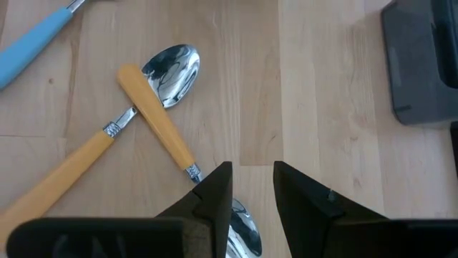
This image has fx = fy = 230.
Horizontal move in the image needed to bring the orange handle at pixel <134, 83> to the teal handle at pixel <21, 52>: left.
The photo shows the utensil at pixel <244, 239>, relative to the orange handle at pixel <134, 83>, on the right.
Vertical direction in the photo, the orange handle at pixel <134, 83> to the utensil at pixel <244, 239>: down.
The answer for where the teal handle at pixel <21, 52> is vertically in the image relative to the utensil at pixel <244, 239> is up.
